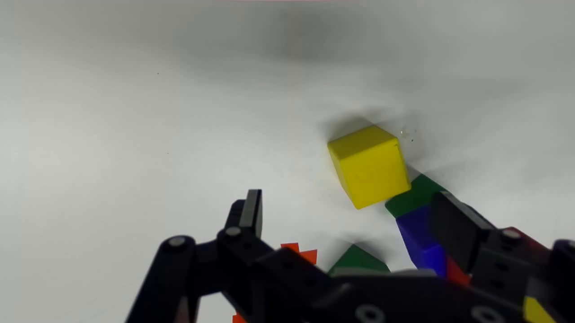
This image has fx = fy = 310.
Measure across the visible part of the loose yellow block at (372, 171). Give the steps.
Physical size ≈ 6.5 cm
Edge pixels: (358, 131), (382, 200)
Size in the image = √((382 − 358)² + (200 − 131)²) = 73 px
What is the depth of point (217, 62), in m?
0.263
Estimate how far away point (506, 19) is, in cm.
26.7
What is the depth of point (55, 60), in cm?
25.4
